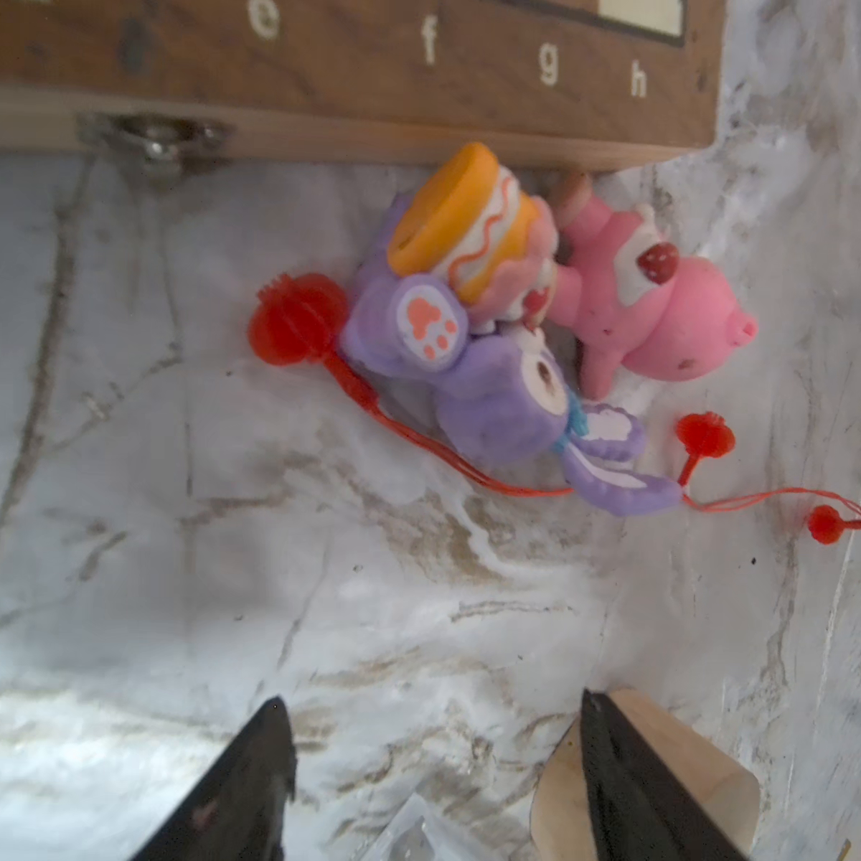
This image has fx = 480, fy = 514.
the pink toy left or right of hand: right
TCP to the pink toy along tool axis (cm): 6.1
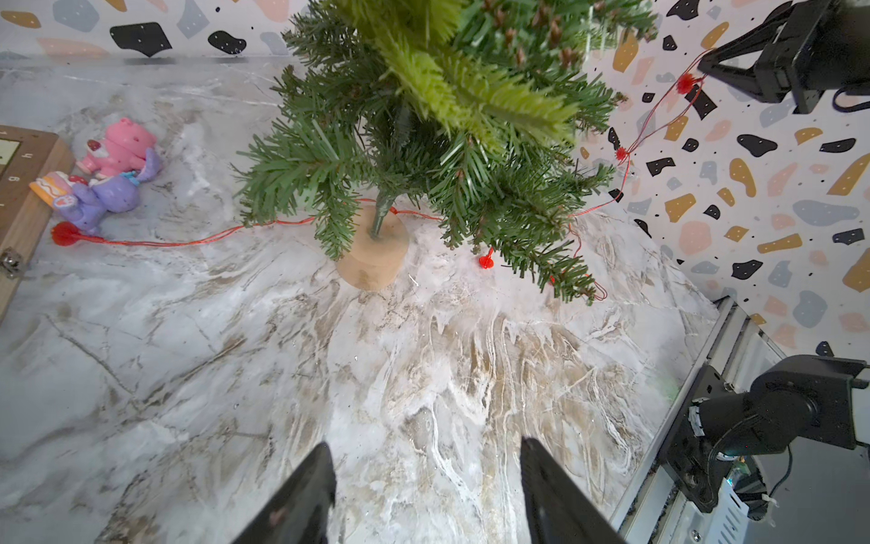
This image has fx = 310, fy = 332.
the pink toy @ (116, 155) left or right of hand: left
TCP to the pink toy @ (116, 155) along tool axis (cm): 24.7
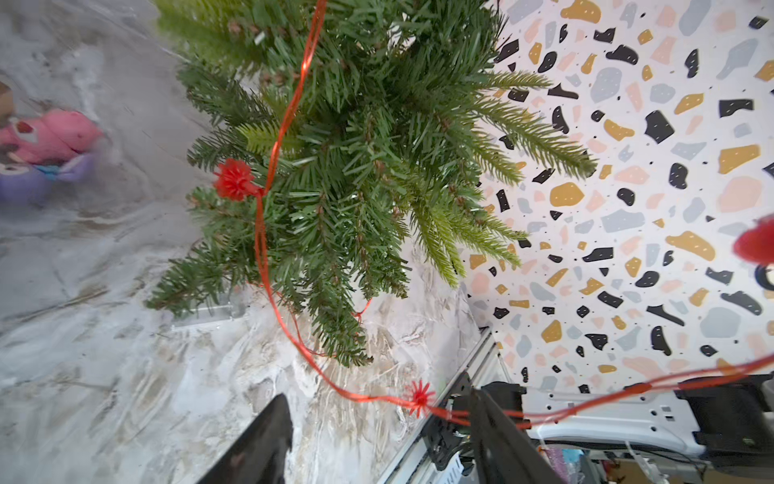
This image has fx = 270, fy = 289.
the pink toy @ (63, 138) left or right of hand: left
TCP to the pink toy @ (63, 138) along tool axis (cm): 19.9
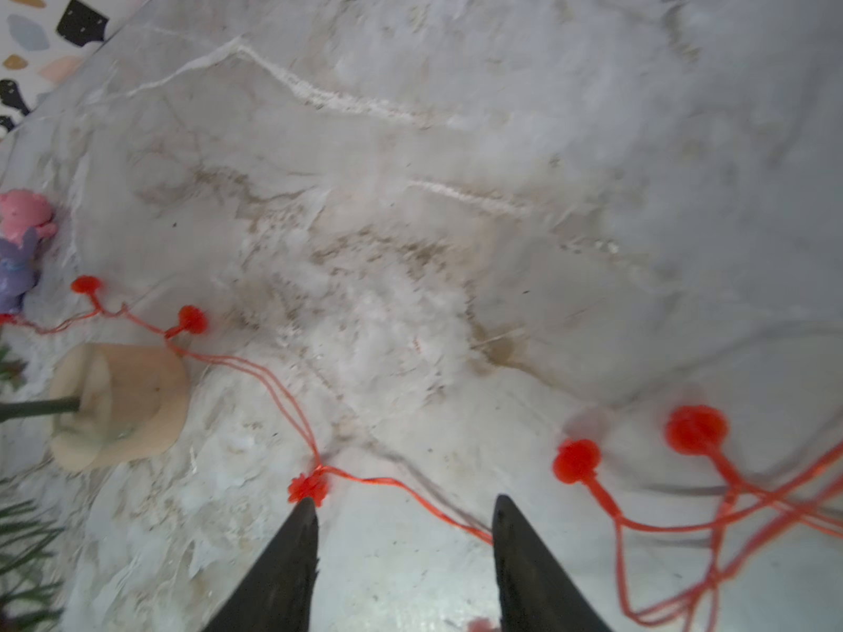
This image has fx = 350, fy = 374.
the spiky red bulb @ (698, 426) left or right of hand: right
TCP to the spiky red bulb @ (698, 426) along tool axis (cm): 4.1
